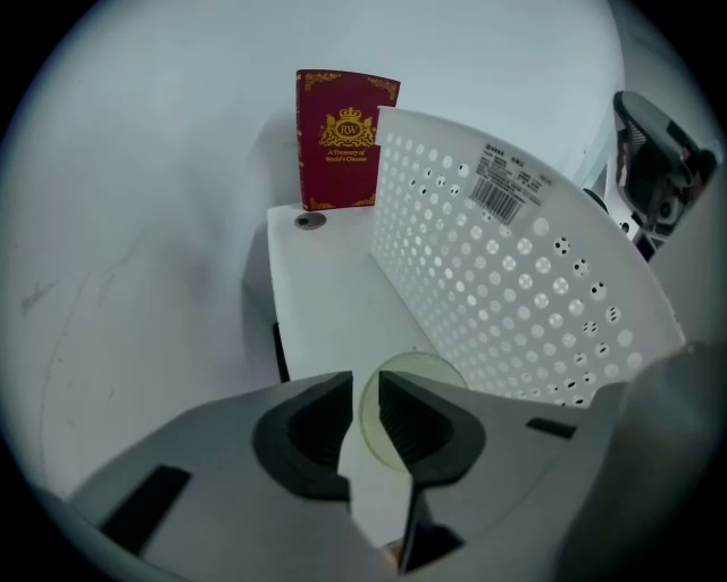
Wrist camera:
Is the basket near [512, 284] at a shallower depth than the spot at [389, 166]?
yes

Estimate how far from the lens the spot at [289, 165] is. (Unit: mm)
341

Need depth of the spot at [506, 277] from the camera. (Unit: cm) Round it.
10

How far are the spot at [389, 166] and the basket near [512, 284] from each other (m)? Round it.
0.17

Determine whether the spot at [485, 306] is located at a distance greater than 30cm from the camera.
no

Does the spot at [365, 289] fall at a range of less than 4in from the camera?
no

